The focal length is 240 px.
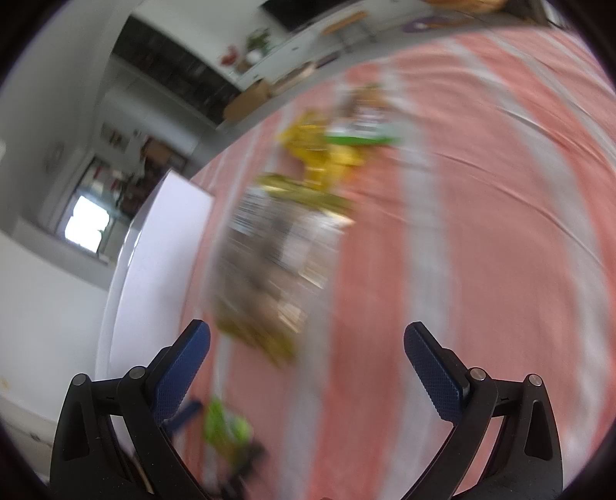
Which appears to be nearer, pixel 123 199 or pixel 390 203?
pixel 390 203

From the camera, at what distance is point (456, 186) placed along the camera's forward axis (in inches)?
5.07

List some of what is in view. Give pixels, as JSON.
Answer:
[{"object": "snack bags", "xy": [269, 262]}]

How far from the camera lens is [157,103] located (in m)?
3.016

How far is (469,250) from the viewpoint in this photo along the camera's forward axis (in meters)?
0.111

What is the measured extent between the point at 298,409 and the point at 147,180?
14.800ft

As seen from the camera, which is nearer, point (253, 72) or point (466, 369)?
point (466, 369)

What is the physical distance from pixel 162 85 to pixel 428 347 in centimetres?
381.2

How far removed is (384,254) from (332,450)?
0.437 ft

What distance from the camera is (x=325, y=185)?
189 millimetres

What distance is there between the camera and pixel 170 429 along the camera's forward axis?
6.77 inches

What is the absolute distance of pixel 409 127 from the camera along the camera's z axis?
0.561 feet

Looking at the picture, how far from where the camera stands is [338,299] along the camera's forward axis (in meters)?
0.157

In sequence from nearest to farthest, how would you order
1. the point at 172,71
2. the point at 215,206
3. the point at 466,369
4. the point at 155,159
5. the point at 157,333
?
the point at 466,369 < the point at 157,333 < the point at 215,206 < the point at 172,71 < the point at 155,159

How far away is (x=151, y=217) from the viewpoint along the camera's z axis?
0.305m

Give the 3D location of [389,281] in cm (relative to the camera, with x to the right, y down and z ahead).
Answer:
(5.2, 1.6, 13.8)

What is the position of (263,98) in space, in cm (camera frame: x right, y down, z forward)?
(-44.9, -166.7, 210.6)

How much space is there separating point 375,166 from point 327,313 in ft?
0.400
